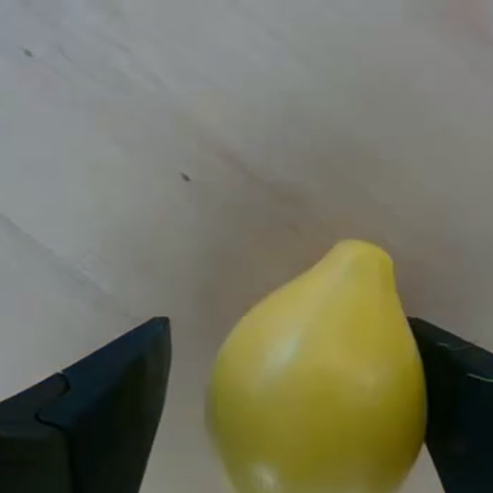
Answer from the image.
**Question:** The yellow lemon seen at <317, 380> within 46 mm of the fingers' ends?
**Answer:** Yep

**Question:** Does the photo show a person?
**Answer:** Nope

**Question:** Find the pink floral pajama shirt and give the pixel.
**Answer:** Not in view

